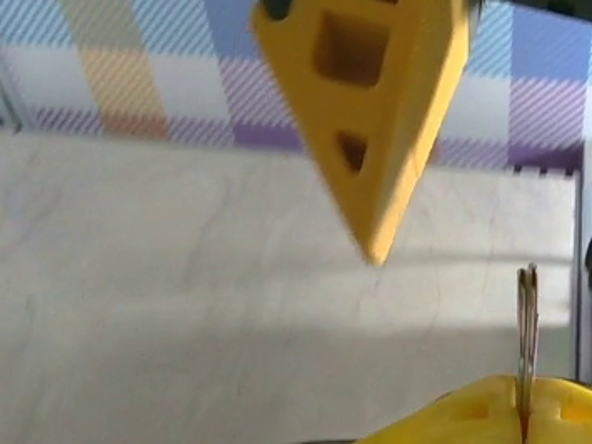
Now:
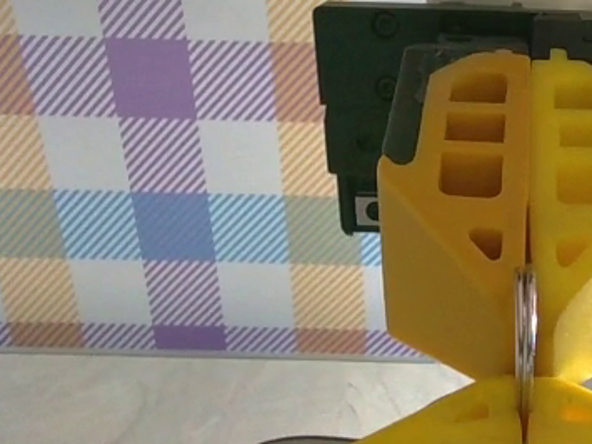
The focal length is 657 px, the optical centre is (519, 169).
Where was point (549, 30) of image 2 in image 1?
moved
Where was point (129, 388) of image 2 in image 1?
[213, 178]
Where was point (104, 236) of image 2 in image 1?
[177, 30]
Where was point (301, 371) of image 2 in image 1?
hidden
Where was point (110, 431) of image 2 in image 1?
[199, 216]
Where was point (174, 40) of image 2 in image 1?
out of view
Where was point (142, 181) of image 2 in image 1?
out of view
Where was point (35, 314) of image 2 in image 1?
[122, 106]
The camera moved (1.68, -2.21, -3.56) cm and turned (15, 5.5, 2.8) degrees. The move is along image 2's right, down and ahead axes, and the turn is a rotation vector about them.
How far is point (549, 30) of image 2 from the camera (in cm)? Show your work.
In image 1: it moved, so can't triangulate
Depth by eye ≈ 13.9 cm
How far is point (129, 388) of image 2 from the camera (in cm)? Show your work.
In image 1: (213, 178)
Lens distortion: small
With the camera's turn undone = (213, 178) rotated by (-15, -5.5, -2.8) degrees = (122, 379)
Shift in y = 379 - 388 = -9 px, too small to triangulate
Depth by eye ≈ 67.2 cm
